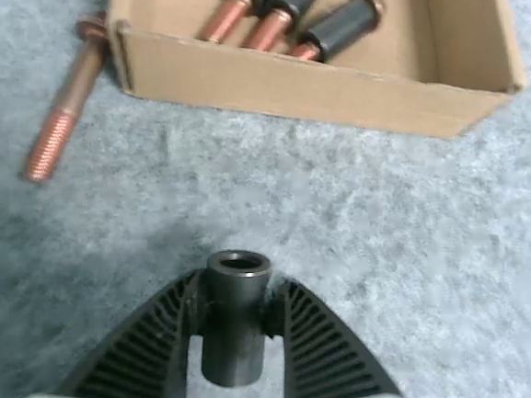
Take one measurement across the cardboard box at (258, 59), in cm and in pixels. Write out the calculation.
Actual size ≈ 16.0 cm
Edge pixels: (114, 59), (520, 59)
Size in pixels = 520 − 114 = 406 px
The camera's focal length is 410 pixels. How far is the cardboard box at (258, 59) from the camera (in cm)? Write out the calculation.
Distance from the camera = focal length × actual size / size in pixels = 410 × 16.0 / 406 = 16.2 cm
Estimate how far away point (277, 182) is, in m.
0.17
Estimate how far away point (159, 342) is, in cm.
9.3
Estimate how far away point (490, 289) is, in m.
0.17
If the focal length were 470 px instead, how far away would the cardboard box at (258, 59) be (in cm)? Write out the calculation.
Distance from the camera = focal length × actual size / size in pixels = 470 × 16.0 / 406 = 18.5 cm
